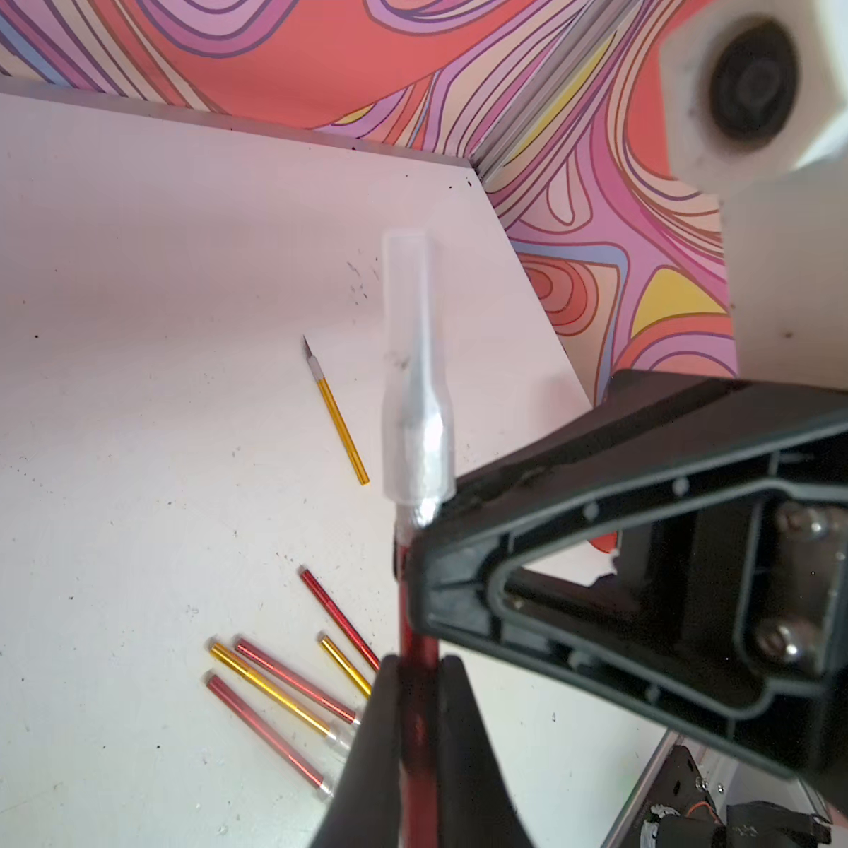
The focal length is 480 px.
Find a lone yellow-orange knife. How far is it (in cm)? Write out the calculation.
Position in the image: (340, 425)
Endpoints: (303, 341), (365, 484)
Size in pixels = √((365 - 303)² + (484 - 341)²) = 156 px
Physical size ≈ 13.2 cm
Distance = focal length · physical size / size in pixels = 480 · 13.2 / 156 = 40.6 cm
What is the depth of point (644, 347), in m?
0.64
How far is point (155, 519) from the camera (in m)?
0.31
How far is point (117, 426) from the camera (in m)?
0.32
